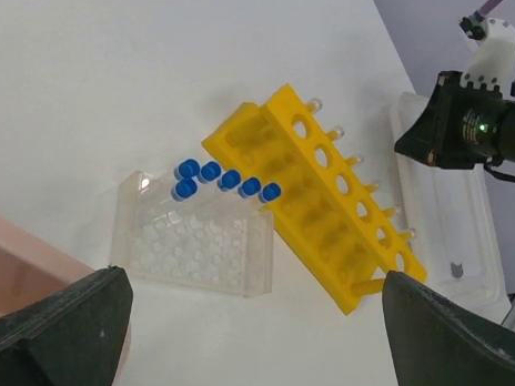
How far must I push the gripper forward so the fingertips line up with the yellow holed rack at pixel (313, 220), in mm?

around 237 millimetres

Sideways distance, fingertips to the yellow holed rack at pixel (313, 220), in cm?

right by 4.7 centimetres

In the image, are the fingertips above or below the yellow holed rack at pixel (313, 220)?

below

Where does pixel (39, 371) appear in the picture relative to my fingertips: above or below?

below

